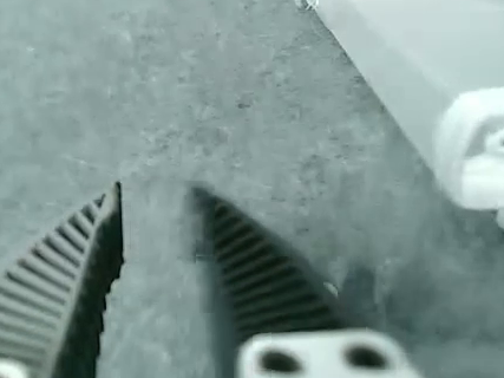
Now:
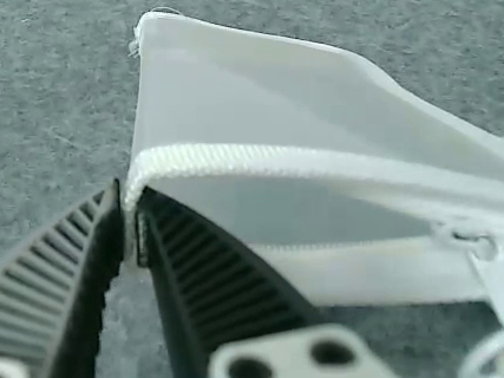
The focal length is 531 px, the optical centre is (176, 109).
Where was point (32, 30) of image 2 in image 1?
[39, 58]
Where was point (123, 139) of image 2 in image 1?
[143, 152]
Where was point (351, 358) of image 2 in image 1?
on the gripper
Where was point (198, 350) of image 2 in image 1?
on the gripper
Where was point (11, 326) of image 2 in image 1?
on the gripper
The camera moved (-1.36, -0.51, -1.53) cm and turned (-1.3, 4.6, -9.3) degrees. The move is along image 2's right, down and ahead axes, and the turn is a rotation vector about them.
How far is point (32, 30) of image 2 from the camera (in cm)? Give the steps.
Match in image 1: (39, 58)
Lens distortion: small
With the camera's turn undone = (39, 58) rotated by (1.3, -4.6, 9.3) degrees = (4, 19)
Shift in x = 4 - 32 = -28 px
Pixels from centre = 4 - 176 = -172 px
Depth = (focal length * move right - pixels from centre * move ahead) / shift = (531 * (-1.36) - (-172) * (-1.53)) / (-28) = (-722.16 - 263.16) / (-28) = -985.32 / (-28) = 35.2 cm
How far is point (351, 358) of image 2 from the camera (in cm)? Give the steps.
Match in image 1: it moves with the camera, so can't triangulate
Depth by eye: about 7.2 cm
